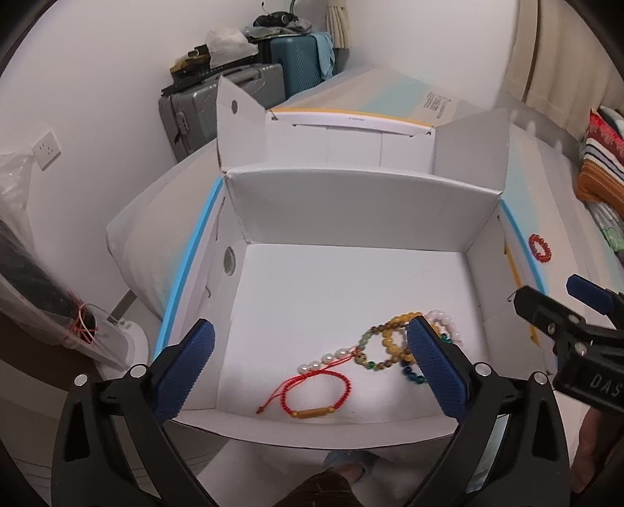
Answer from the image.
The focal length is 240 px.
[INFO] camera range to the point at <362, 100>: 72 cm
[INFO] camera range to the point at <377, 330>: 25 cm
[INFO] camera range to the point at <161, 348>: 13 cm
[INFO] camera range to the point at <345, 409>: 21 cm
